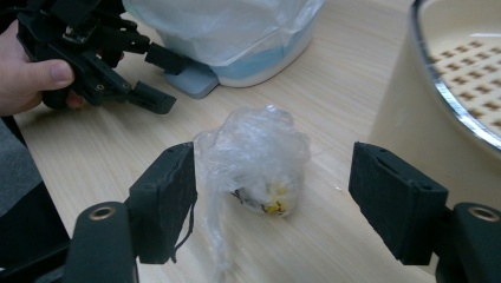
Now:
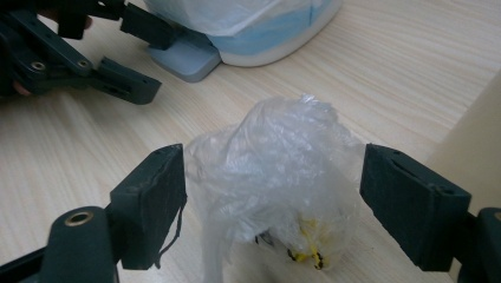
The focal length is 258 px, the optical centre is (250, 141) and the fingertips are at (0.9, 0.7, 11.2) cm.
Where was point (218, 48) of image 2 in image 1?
[216, 74]
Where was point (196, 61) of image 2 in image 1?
[200, 83]
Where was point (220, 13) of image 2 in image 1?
[218, 51]
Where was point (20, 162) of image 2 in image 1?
[72, 156]
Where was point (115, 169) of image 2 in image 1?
[142, 161]
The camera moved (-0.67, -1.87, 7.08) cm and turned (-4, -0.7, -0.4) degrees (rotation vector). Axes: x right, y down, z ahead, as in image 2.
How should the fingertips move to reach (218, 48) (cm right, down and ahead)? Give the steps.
Match in image 1: (216, 74)
Lens distortion: small
Without the rotation = (216, 74) rotated by (4, 0.7, 0.4) degrees = (219, 54)
Disparity in y = 54 - 48 = 6 px, too small to triangulate
Estimated depth ≈ 21.0 cm
Right of the camera = (x - centre x) · depth / focal length = (218 - 250) · 21.0 / 258 = -2.6 cm
Down from the camera = (y - centre y) · depth / focal length = (48 - 141) · 21.0 / 258 = -7.6 cm
Offset = (right, down, depth) - fingertips = (-2.6, -7.6, 21.0) - (0.9, 0.7, 11.2) = (-3.5, -8.3, 9.8) cm
If I closed now, would that point be between the fingertips? no
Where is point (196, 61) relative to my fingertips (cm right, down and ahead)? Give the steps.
Match in image 1: (200, 83)
Lens distortion: small
Without the rotation = (200, 83) rotated by (4, 0.7, 0.4) degrees = (203, 64)
Disparity in x = 203 - 196 = 7 px, too small to triangulate
Estimated depth ≈ 21.8 cm
Right of the camera = (x - centre x) · depth / focal length = (196 - 250) · 21.8 / 258 = -4.6 cm
Down from the camera = (y - centre y) · depth / focal length = (61 - 141) · 21.8 / 258 = -6.8 cm
Offset = (right, down, depth) - fingertips = (-4.6, -6.8, 21.8) - (0.9, 0.7, 11.2) = (-5.5, -7.5, 10.6) cm
If I closed now, would that point be between the fingertips? no
